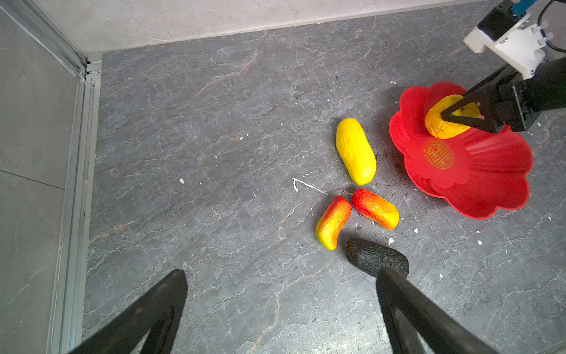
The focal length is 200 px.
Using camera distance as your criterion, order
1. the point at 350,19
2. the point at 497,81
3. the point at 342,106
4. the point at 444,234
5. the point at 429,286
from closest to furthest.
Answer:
the point at 497,81, the point at 429,286, the point at 444,234, the point at 342,106, the point at 350,19

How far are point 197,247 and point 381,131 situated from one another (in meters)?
0.408

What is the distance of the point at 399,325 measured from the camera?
3.05 inches

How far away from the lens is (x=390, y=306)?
0.083 m

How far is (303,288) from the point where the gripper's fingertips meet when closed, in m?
0.252

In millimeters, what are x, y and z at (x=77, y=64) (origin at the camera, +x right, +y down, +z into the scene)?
(-453, -218, 437)

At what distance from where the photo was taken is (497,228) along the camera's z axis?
35.6 cm

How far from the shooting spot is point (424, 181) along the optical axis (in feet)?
1.182

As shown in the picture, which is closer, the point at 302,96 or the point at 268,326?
the point at 268,326

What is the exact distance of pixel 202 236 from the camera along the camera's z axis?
331mm

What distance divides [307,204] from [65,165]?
46.6 cm

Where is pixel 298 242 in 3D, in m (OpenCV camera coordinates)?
(0.027, 0.113, 0.334)

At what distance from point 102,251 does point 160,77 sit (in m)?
0.335

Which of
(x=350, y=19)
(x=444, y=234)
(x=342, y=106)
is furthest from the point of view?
(x=350, y=19)

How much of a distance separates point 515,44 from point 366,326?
40.5 cm

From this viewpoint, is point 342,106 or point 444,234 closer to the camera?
point 444,234

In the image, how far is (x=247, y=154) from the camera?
1.255 ft

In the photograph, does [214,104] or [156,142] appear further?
[214,104]

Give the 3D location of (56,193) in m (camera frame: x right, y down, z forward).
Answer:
(-0.406, 0.040, 0.355)

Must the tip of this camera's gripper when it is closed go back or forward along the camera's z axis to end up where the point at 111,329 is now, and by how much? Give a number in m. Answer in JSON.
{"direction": "back", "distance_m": 0.032}

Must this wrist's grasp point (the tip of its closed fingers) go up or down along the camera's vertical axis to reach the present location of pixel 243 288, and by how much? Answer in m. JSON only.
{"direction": "down", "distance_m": 0.120}

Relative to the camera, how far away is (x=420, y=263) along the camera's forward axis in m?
0.331

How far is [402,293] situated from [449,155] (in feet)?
1.425

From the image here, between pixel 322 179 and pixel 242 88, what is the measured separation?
25.3 centimetres

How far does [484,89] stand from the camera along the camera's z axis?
275 mm

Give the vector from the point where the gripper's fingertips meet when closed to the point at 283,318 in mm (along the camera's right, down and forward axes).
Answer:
(2, 157, 204)

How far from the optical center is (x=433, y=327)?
0.061 metres
